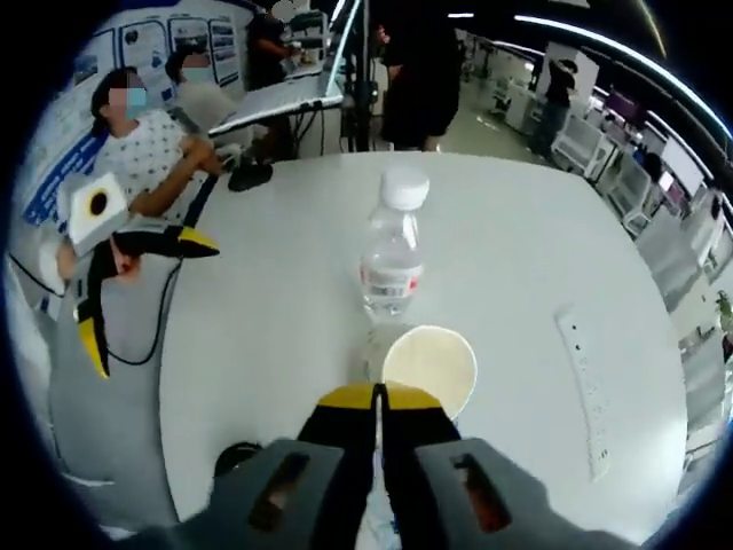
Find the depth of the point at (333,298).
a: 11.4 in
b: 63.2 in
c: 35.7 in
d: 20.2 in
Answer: a
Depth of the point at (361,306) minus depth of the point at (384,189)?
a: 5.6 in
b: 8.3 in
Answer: a
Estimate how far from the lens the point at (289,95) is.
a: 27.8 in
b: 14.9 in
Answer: b
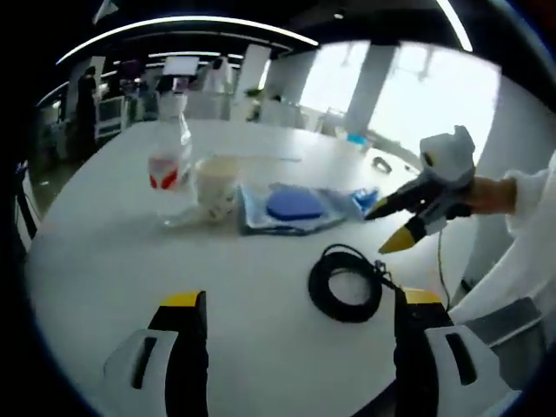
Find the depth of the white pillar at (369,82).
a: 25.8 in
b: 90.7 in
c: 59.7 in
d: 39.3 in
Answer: b
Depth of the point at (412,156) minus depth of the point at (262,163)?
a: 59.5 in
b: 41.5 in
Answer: a
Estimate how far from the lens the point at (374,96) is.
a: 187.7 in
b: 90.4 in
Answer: b
